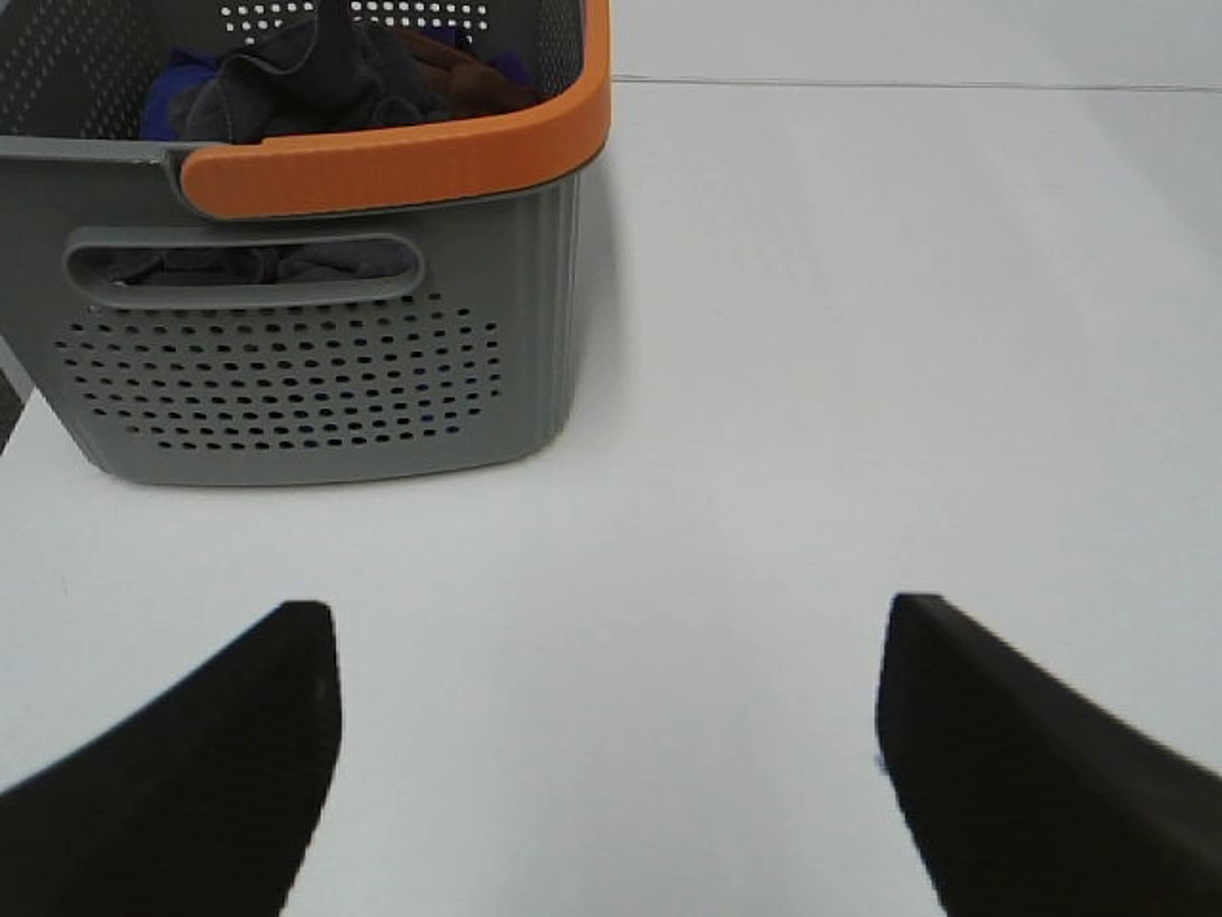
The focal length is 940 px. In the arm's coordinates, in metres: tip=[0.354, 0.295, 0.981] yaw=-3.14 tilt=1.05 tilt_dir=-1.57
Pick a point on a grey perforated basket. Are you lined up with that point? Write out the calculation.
Grey perforated basket: pixel (289, 373)
Where the gripper would land if lowered straight down: below the image
Gap right in the image ≈ -0.124 m
Gap up in the image ≈ 0.202 m
Image right, in the arm's axes = (cos(yaw), sin(yaw)) = (cos(-3.14), sin(-3.14)) = (-1.000, -0.002)
Image up, in the arm's axes = (-sin(yaw), cos(yaw)) = (0.002, -1.000)
Move = gap right * image right + gap up * image up = -0.124 * (-1.000, -0.002) + 0.202 * (0.002, -1.000) = (0.124, -0.202) m
Goal = tip + move = (0.354, 0.295) + (0.124, -0.202) = (0.478, 0.093) m
Distance to move = sqrt(0.124^2 + (-0.202)^2) = 0.237 m
Lined up (within 0.02 m)? 0.237 >= 0.02, so no
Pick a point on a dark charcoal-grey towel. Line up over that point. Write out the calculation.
Dark charcoal-grey towel: pixel (335, 65)
Where the gripper would land if lowered straight down: below the image
Gap right in the image ≈ -0.129 m
Gap up in the image ≈ 0.374 m
Image right, in the arm's axes = (cos(yaw), sin(yaw)) = (cos(-3.14), sin(-3.14)) = (-1.000, -0.002)
Image up, in the arm's axes = (-sin(yaw), cos(yaw)) = (0.002, -1.000)
Move = gap right * image right + gap up * image up = -0.129 * (-1.000, -0.002) + 0.374 * (0.002, -1.000) = (0.130, -0.374) m
Goal = tip + move = (0.354, 0.295) + (0.130, -0.374) = (0.484, -0.079) m
Distance to move = sqrt(0.130^2 + (-0.374)^2) = 0.396 m
Lined up already (within 0.02 m)? 0.396 >= 0.02, so no
